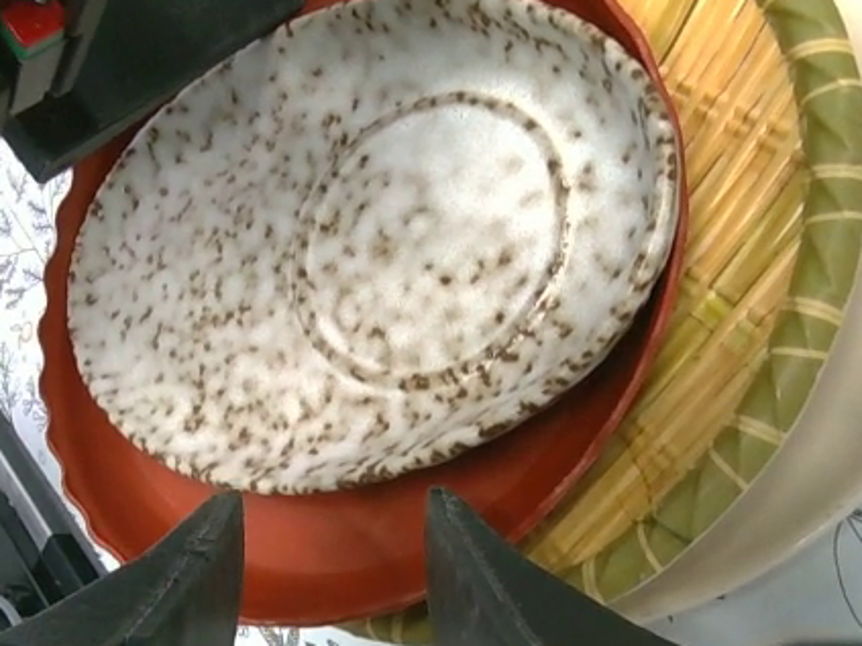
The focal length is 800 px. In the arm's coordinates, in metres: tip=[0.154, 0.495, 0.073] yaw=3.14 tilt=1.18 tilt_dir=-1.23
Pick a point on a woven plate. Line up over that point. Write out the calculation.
Woven plate: pixel (732, 5)
Spot straight below the gripper: (403, 514)
Gap right in the image: about 0.070 m
Gap up in the image: about 0.089 m
Image right, in the arm's axes = (cos(yaw), sin(yaw)) = (cos(3.14), sin(3.14)) = (-1.000, 0.002)
Image up, in the arm's axes = (-sin(yaw), cos(yaw)) = (-0.002, -1.000)
Move = gap right * image right + gap up * image up = 0.070 * (-1.000, 0.002) + 0.089 * (-0.002, -1.000) = (-0.070, -0.089) m
Target = tip + move = (0.154, 0.495) + (-0.070, -0.089) = (0.084, 0.406) m
Length of the move = sqrt((-0.070)^2 + (-0.089)^2) = 0.113 m
Lined up to begin with (within 0.02 m)? 0.113 >= 0.02, so no
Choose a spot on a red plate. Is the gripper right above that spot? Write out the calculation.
Red plate: pixel (329, 555)
Spot straight below the gripper: (403, 514)
Gap right in the image: about -0.019 m
Gap up in the image: about -0.008 m
Image right, in the arm's axes = (cos(yaw), sin(yaw)) = (cos(3.14), sin(3.14)) = (-1.000, 0.002)
Image up, in the arm's axes = (-sin(yaw), cos(yaw)) = (-0.002, -1.000)
Move = gap right * image right + gap up * image up = -0.019 * (-1.000, 0.002) + (-0.008) * (-0.002, -1.000) = (0.019, 0.008) m
Target = tip + move = (0.154, 0.495) + (0.019, 0.008) = (0.173, 0.503) m
Length of the move = sqrt(0.019^2 + 0.008^2) = 0.021 m
Lined up (within 0.02 m)? 0.021 >= 0.02, so no
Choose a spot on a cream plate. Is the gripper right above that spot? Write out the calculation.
Cream plate: pixel (396, 223)
Spot straight below the gripper: (403, 514)
Gap right in the image: about -0.001 m
Gap up in the image: about 0.065 m
Image right, in the arm's axes = (cos(yaw), sin(yaw)) = (cos(3.14), sin(3.14)) = (-1.000, 0.002)
Image up, in the arm's axes = (-sin(yaw), cos(yaw)) = (-0.002, -1.000)
Move = gap right * image right + gap up * image up = -0.001 * (-1.000, 0.002) + 0.065 * (-0.002, -1.000) = (0.001, -0.065) m
Target = tip + move = (0.154, 0.495) + (0.001, -0.065) = (0.155, 0.430) m
Length of the move = sqrt(0.001^2 + (-0.065)^2) = 0.065 m
Lined up (within 0.02 m)? 0.065 >= 0.02, so no
